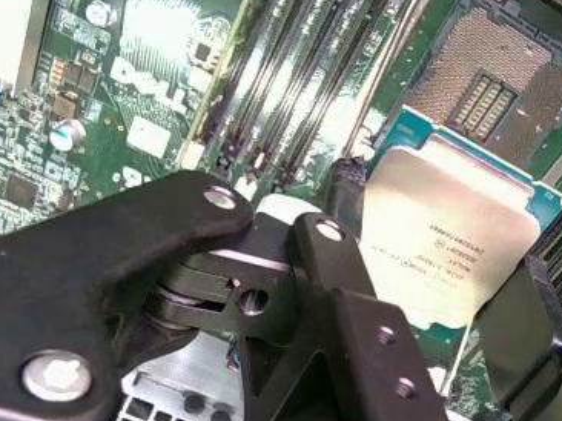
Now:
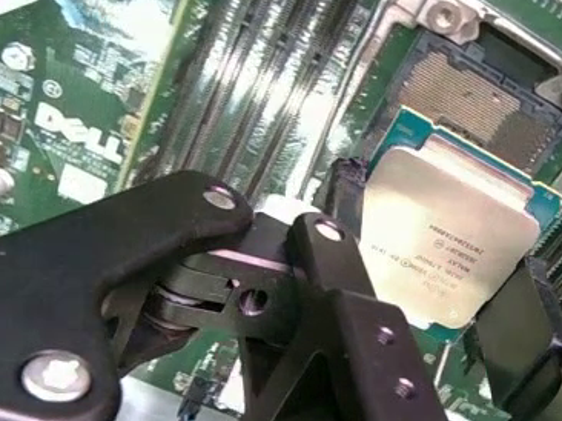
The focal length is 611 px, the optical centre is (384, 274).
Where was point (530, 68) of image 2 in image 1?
[561, 22]
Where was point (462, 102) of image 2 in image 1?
[499, 54]
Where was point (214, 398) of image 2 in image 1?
hidden
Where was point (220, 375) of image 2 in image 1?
hidden
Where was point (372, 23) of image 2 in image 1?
out of view
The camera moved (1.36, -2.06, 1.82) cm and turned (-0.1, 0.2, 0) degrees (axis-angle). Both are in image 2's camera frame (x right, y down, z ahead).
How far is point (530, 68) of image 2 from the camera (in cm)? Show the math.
Match in image 1: (561, 22)
Lens distortion: small
Without the rotation = (561, 22) rotated by (0.1, -0.2, 0) degrees = (559, 21)
Parallax in y = 21 − 68 = -47 px
Pixels from centre = 21 − 274 = -253 px
Depth = (focal length × move down − pixels from centre × move ahead) ÷ parallax = (611 × (-2.06) − (-253) × 1.82) ÷ (-47) = (-1258.66 − (-460.46)) ÷ (-47) = -798.2 ÷ (-47) = 17.0 cm
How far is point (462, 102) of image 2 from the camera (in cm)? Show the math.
Match in image 1: (499, 54)
Lens distortion: small
Without the rotation = (499, 54) rotated by (0.1, -0.2, 0) degrees = (497, 53)
Parallax in y = 53 − 102 = -49 px
Pixels from centre = 53 − 274 = -221 px
Depth = (focal length × move down − pixels from centre × move ahead) ÷ parallax = (611 × (-2.06) − (-221) × 1.82) ÷ (-49) = (-1258.66 − (-402.22)) ÷ (-49) = -856.44 ÷ (-49) = 17.5 cm
